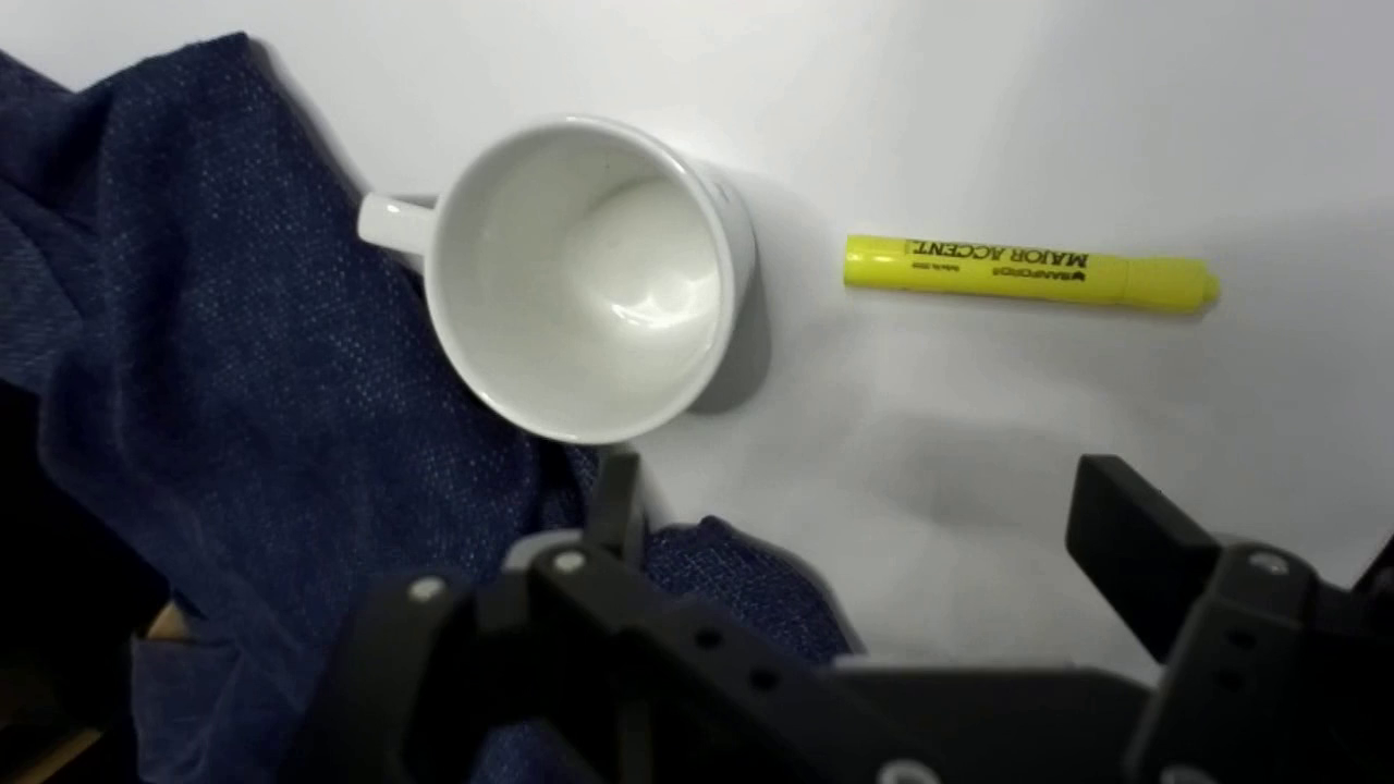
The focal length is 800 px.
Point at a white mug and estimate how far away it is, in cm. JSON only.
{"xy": [583, 241], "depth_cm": 30.7}
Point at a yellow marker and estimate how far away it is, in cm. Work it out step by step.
Location: (921, 265)
Edges: (845, 261), (1219, 287)
Span in the image = √((1219 - 845)² + (287 - 261)²) = 375 px
Actual span ≈ 12.1 cm
Depth = focal length · actual span / span in the image = 800 · 12.1 / 375 = 25.8 cm
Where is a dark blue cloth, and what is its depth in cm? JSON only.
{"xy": [268, 433], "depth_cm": 33.1}
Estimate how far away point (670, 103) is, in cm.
29.4
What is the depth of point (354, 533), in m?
0.334
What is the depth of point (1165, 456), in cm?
28.9
